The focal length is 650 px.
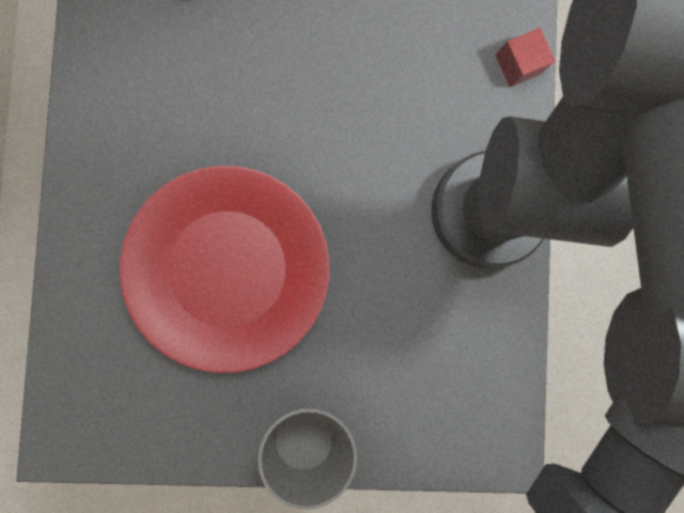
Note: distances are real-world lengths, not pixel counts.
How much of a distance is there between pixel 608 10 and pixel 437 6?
38.4 cm

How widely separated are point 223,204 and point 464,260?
25.8cm

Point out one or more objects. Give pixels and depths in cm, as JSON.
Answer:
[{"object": "plate", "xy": [224, 268], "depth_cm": 67.4}, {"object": "cube", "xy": [525, 57], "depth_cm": 68.5}, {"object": "cup", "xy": [307, 459], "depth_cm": 67.0}]

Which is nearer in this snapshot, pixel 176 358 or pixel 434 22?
pixel 176 358

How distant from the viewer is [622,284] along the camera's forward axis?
1440 mm

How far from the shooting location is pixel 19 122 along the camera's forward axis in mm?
1328

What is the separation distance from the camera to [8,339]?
1.298 meters

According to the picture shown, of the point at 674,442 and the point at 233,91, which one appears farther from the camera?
the point at 233,91

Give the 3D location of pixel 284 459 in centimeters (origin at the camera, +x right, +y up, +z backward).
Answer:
(-5.9, -20.8, -66.8)

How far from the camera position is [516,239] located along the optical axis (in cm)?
67.7

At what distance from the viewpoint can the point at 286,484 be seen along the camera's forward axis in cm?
62.4

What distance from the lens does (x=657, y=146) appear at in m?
0.382

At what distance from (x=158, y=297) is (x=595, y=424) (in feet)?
3.614

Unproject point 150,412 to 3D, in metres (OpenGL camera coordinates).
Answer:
(-0.195, -0.158, -0.661)

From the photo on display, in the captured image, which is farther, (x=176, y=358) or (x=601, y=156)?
(x=176, y=358)

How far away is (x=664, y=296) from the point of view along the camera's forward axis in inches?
16.40

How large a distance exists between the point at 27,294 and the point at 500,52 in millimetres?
1046

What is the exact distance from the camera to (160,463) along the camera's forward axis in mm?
659
